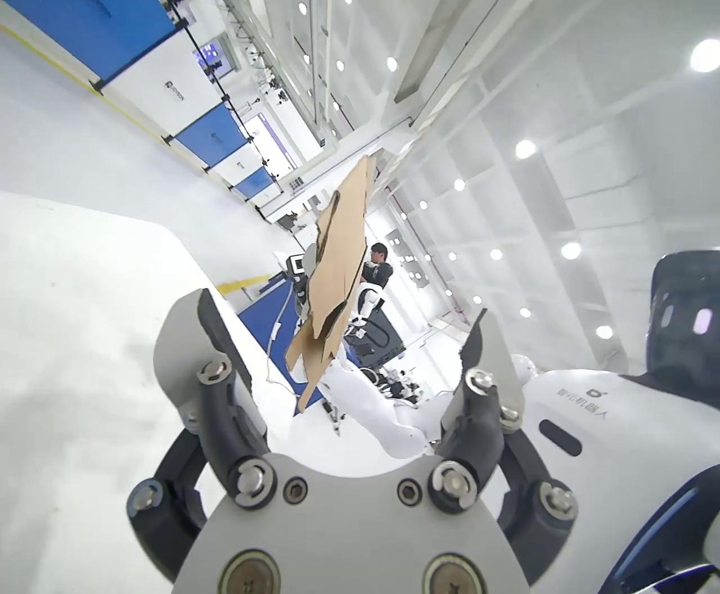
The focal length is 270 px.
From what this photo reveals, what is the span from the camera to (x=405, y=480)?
0.064 m

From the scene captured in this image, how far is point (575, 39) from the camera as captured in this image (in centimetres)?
255.7

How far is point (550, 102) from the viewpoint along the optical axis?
3227 millimetres

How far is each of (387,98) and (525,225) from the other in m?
3.408

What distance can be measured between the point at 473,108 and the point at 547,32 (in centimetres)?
144.5

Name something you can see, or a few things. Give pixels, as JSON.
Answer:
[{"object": "carton", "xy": [338, 253]}]

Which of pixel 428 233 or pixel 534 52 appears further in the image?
pixel 428 233

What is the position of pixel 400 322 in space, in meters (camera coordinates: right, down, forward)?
(1.424, 0.488, 7.620)

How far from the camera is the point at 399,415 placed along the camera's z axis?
1.890 feet

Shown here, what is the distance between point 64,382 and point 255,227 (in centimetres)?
606.2

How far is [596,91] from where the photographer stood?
2746 mm

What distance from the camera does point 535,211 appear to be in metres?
4.354

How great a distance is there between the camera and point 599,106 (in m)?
2.822

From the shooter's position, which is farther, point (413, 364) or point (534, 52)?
point (413, 364)

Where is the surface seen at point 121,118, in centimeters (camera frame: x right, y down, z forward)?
(-251.6, -205.0, 273.7)

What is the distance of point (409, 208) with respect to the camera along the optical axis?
23.948ft

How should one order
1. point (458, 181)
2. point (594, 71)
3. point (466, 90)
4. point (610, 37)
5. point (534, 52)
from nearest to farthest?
point (610, 37) < point (594, 71) < point (534, 52) < point (466, 90) < point (458, 181)

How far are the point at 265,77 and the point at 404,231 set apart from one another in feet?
16.079
